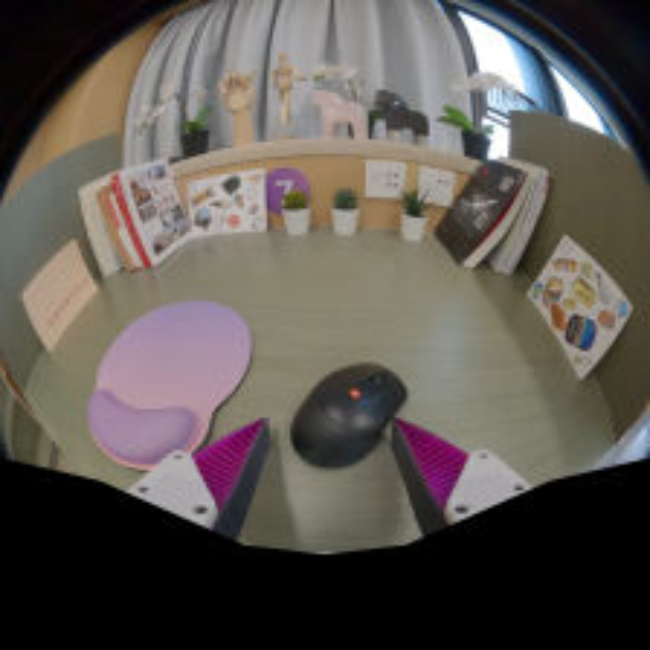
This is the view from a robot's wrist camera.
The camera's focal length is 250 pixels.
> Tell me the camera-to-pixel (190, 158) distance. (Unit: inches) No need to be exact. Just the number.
19
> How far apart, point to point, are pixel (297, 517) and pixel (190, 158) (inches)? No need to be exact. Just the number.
30
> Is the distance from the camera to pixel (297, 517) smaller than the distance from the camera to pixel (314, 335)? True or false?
true
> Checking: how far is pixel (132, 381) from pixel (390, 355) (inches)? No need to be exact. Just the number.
12
